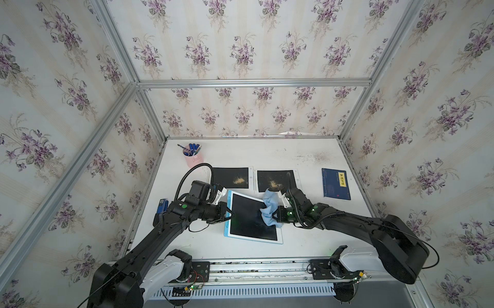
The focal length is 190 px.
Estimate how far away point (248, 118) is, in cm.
118.4
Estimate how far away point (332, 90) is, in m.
1.037
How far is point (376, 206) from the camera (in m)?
0.980
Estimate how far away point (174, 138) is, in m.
1.257
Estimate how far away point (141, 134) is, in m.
1.041
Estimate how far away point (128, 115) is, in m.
0.922
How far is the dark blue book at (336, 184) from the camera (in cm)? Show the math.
Real size: about 13.8 cm
Edges: (323, 184), (348, 184)
Size in pixels = 348 - 323 = 25 px
Depth = focal length * real size / size in pixels = 190 * 13.8 / 25 = 104.9 cm
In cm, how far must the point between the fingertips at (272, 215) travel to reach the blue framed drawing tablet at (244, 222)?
21.4
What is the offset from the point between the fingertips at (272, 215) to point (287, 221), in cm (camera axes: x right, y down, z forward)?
5.0, -0.4, -8.9
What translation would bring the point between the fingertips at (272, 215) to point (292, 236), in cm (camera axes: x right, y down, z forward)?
9.0, 8.7, -2.0
